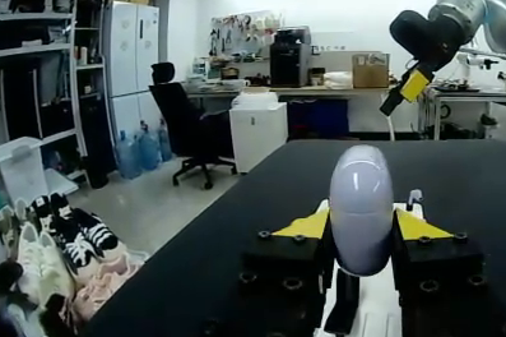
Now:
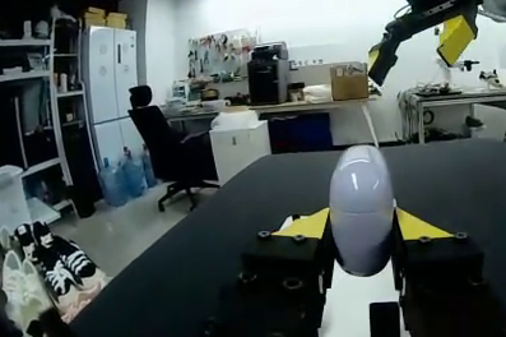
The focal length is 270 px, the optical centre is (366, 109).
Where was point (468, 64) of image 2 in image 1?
[487, 63]
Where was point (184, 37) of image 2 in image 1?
[207, 15]
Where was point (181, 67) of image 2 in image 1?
[203, 44]
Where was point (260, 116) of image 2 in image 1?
[280, 98]
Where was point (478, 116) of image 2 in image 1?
[493, 115]
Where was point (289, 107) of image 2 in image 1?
[309, 91]
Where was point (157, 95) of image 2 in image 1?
[179, 71]
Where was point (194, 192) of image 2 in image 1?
[209, 168]
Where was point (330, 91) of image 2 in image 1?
[351, 78]
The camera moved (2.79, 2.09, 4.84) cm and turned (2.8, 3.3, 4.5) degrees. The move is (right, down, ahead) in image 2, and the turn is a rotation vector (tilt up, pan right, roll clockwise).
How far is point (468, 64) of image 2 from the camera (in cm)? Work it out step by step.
Match in image 1: (487, 63)
Lens distortion: too large to triangulate
Depth ≈ 262.5 cm
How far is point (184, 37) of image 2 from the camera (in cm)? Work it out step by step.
Match in image 1: (207, 15)
Lens distortion: too large to triangulate
Depth ≈ 312.1 cm
